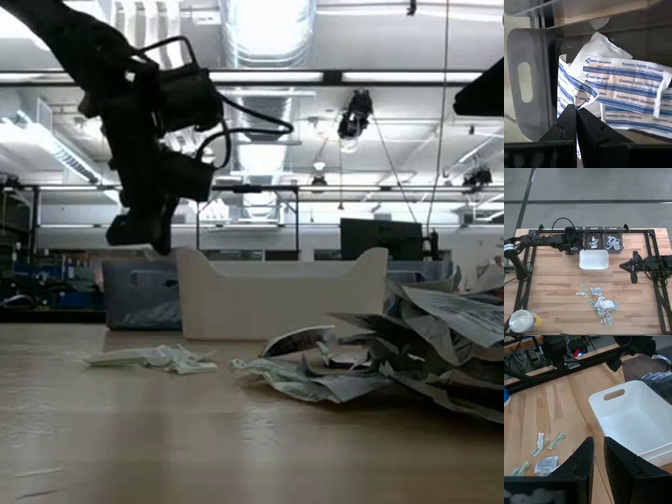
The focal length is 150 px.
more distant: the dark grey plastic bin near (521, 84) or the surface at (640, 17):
dark grey plastic bin near (521, 84)
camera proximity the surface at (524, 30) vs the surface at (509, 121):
surface at (524, 30)
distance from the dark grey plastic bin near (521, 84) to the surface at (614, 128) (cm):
13.4
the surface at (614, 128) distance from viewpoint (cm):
18.9
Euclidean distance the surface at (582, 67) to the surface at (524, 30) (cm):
8.5
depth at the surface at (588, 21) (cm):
19.1
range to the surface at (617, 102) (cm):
17.6
